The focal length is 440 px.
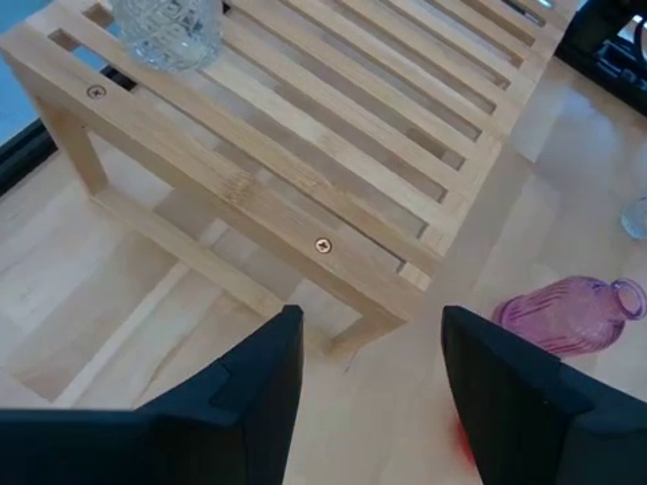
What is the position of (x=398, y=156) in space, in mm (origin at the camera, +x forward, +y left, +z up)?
(252, -43, 49)

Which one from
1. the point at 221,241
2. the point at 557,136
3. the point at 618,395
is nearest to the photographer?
the point at 618,395

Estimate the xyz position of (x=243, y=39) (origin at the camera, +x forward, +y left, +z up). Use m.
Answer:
(0.258, 0.047, 0.120)

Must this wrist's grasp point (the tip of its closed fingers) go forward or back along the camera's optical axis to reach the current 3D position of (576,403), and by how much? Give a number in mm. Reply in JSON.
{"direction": "back", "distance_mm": 49}

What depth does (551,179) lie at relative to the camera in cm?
49.7

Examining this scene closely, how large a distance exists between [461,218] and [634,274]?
13.82 inches

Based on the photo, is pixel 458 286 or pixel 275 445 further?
pixel 458 286

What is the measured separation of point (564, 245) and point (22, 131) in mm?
530

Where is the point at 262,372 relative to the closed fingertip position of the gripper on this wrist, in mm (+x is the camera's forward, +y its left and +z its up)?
(-41, 22, 0)

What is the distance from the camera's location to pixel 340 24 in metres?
0.279

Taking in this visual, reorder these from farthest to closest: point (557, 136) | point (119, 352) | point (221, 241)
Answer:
1. point (557, 136)
2. point (221, 241)
3. point (119, 352)

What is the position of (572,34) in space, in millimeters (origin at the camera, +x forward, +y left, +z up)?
(557, -323, 270)

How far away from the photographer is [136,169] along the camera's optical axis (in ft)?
1.293

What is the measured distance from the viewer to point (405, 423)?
35.9 cm

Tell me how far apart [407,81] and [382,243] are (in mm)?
116

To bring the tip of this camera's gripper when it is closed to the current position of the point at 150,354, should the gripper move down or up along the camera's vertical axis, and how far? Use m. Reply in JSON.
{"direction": "down", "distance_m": 0.067}

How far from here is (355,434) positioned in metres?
0.348

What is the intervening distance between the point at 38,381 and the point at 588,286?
16.21 inches

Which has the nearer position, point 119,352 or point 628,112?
point 119,352

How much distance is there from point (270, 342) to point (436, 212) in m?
0.180

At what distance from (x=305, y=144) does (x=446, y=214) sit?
8.8 centimetres

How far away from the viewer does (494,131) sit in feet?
0.902

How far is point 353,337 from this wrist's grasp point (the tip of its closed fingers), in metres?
0.193

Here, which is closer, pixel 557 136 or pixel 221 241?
pixel 221 241

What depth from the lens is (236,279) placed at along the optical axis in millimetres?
374

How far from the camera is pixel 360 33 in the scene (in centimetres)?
28.2

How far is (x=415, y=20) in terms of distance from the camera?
11.83 inches
